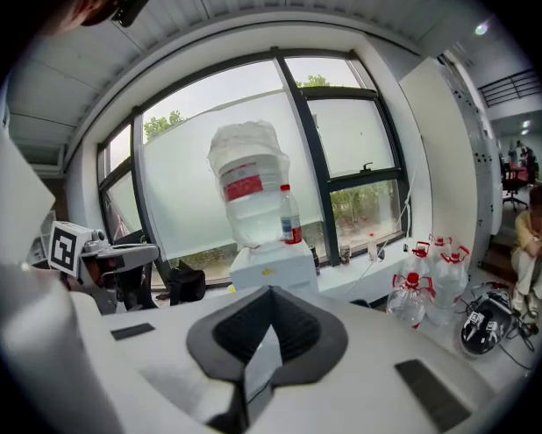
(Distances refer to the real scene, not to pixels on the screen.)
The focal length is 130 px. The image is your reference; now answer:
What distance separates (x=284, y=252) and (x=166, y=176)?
1.306 m

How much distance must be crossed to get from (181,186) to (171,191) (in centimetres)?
12.5

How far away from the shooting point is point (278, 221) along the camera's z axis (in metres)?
0.436

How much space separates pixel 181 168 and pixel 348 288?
1.640 m

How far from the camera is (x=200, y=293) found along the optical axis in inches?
38.22

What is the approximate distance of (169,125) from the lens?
96.7 centimetres

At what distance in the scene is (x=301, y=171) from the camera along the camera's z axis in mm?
1001

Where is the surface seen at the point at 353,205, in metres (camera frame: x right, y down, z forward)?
(0.720, -0.099, 1.043)

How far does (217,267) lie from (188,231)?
0.424 meters

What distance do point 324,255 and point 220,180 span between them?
1033 mm

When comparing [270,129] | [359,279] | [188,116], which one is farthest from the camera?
[188,116]

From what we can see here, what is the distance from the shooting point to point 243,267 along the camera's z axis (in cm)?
41.5

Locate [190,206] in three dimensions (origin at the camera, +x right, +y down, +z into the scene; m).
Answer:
(-0.709, -0.093, 1.073)

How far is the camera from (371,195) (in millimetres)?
1027

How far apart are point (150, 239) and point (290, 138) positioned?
5.444 ft

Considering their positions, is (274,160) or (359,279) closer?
(274,160)

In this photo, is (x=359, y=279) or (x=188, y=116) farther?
(x=188, y=116)

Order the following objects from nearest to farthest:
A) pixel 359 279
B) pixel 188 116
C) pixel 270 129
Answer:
pixel 270 129
pixel 359 279
pixel 188 116

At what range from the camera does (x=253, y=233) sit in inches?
17.58

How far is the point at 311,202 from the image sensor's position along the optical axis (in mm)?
1032

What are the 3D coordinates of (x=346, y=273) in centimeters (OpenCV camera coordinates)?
(56.5, 41.9, 87.0)

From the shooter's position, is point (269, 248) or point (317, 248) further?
point (317, 248)

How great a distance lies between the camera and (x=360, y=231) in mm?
1075
